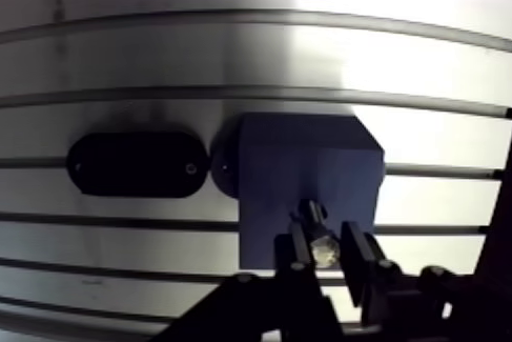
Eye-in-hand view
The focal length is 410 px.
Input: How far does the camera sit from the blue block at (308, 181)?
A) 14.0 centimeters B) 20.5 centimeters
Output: B)
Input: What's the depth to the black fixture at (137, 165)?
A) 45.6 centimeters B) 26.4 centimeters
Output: B)
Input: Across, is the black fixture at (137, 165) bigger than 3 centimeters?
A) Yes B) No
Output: A)
